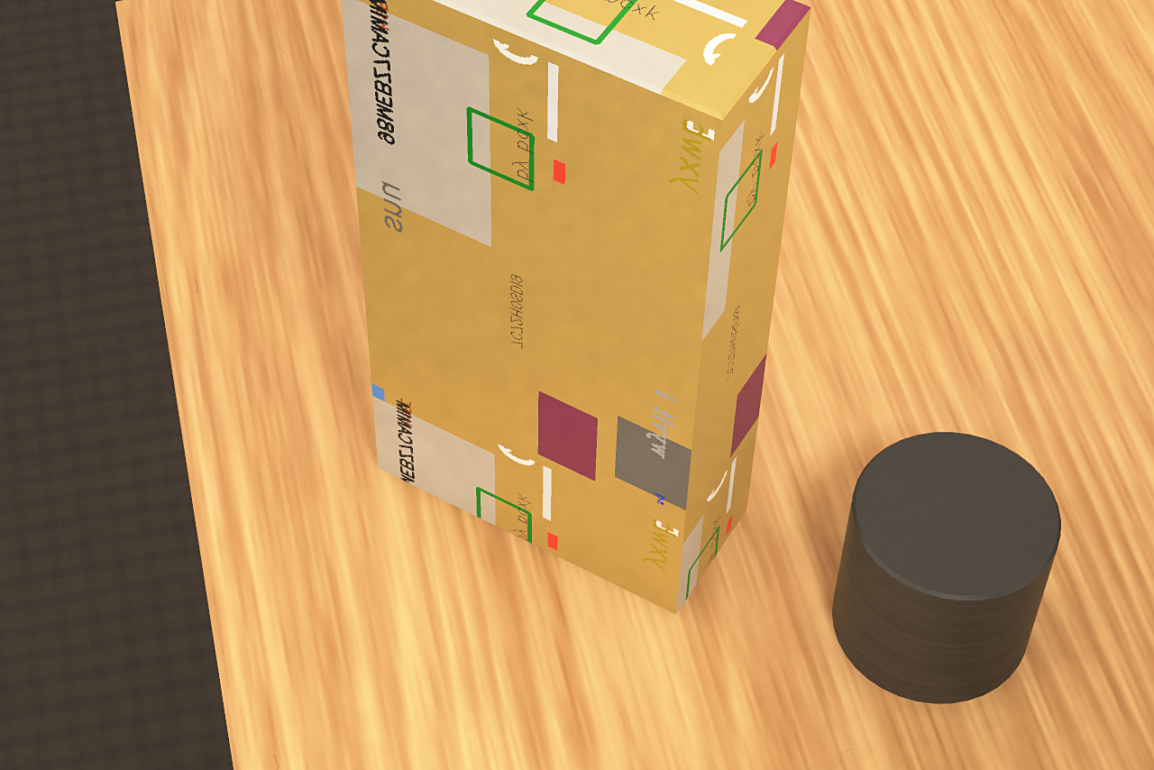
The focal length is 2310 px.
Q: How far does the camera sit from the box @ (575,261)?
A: 19.0 inches
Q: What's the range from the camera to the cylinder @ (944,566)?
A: 20.3 inches
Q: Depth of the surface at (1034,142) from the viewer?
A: 26.1 inches
